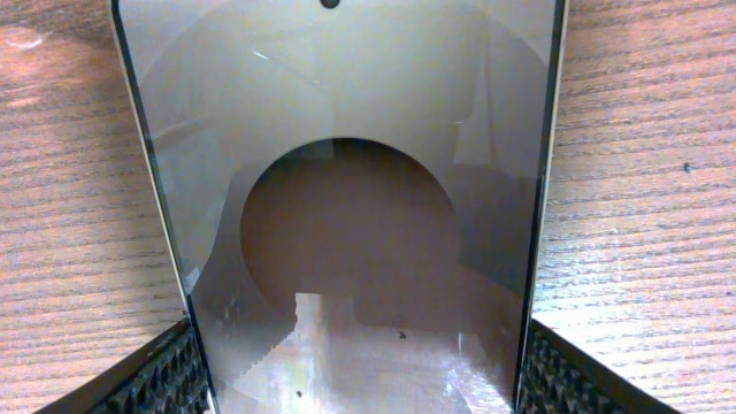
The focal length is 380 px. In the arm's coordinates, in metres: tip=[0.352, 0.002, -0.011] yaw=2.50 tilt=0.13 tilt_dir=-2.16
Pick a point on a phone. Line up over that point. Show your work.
Phone: pixel (346, 119)
Where the gripper would land: (365, 339)
Gap right in the picture ~ -0.004 m
Gap up in the picture ~ 0.056 m
Picture right, in the arm's axes = (cos(yaw), sin(yaw)) = (cos(2.50), sin(2.50)) = (-0.801, 0.598)
Picture up, in the arm's axes = (-sin(yaw), cos(yaw)) = (-0.598, -0.801)
Move = gap right * picture right + gap up * picture up = -0.004 * (-0.801, 0.598) + 0.056 * (-0.598, -0.801) = (-0.030, -0.047) m
Goal = tip + move = (0.352, 0.002) + (-0.030, -0.047) = (0.322, -0.045) m
Distance to move = sqrt((-0.030)**2 + (-0.047)**2) = 0.056 m
Lined up to begin with (within 0.02 m)? 0.056 >= 0.02, so no
